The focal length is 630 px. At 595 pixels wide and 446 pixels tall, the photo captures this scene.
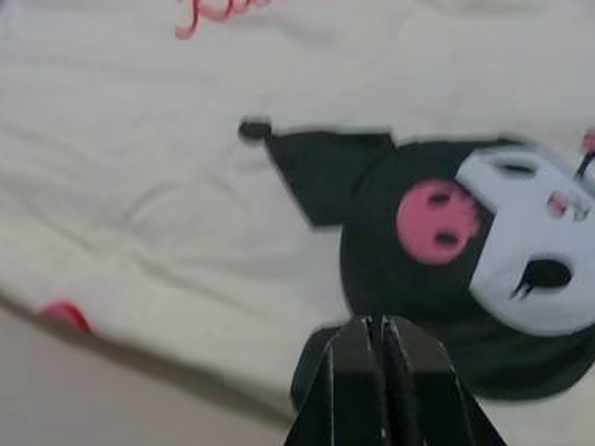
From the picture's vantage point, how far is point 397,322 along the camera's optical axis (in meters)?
0.099

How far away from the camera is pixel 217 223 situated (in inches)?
13.29

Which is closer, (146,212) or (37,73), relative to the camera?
(146,212)

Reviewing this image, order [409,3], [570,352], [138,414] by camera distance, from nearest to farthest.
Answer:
[570,352] → [138,414] → [409,3]

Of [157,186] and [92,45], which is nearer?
[157,186]

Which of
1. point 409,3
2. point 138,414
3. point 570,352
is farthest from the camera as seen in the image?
point 409,3

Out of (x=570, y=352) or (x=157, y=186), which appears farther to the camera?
(x=157, y=186)

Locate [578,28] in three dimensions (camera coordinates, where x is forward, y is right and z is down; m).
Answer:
(0.353, 0.157, -0.109)

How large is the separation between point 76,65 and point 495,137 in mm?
263

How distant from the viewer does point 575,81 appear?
33.5 centimetres

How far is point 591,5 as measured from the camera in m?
0.360

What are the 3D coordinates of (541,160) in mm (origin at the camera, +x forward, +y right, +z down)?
(315, 122, -31)

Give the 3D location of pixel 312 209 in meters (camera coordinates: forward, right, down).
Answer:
(0.327, 0.007, -0.006)

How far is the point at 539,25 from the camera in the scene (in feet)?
1.177

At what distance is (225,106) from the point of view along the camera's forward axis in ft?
1.219

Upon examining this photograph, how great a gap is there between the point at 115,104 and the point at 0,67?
3.91 inches

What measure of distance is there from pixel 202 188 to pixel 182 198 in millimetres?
13

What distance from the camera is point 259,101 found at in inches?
14.48

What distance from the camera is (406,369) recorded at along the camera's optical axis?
84 millimetres

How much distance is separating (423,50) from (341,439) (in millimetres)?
323

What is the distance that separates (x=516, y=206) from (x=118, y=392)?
225 millimetres

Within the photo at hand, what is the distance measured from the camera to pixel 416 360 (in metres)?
0.087

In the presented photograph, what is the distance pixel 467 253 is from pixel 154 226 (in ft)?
0.546
